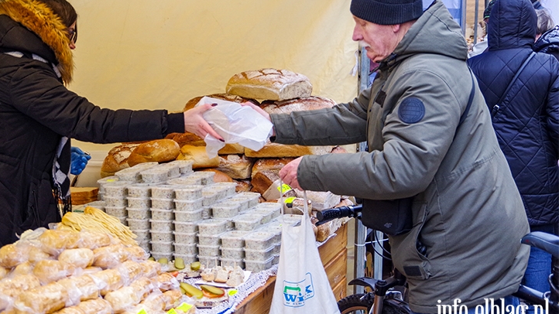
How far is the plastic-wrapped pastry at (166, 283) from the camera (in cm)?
271.9
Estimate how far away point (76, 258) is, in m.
2.441
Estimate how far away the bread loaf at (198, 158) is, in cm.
430.1
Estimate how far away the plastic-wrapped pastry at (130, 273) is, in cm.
258.2
